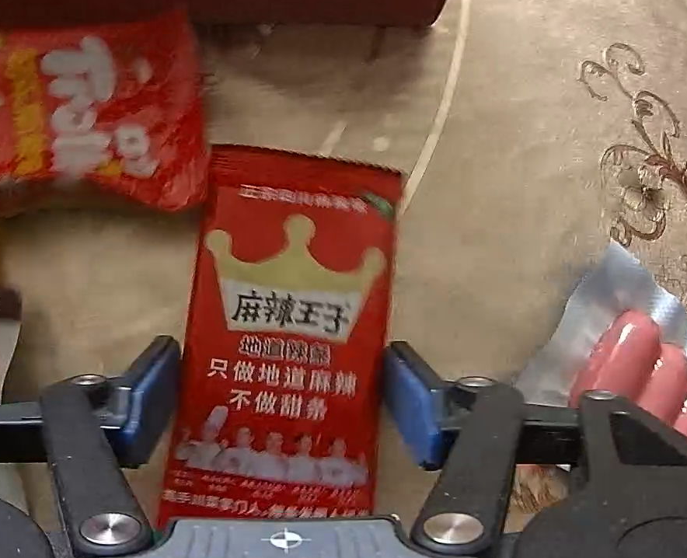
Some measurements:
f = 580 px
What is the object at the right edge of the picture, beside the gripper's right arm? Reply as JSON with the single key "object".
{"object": "clear and silvery packet holding pink sausage-shaped items"}

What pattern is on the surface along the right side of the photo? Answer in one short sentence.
It has a brown, curling floral design on a beige background.

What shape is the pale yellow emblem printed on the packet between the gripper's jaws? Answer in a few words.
A crown with three points

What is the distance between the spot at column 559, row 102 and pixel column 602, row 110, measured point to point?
1.9 centimeters

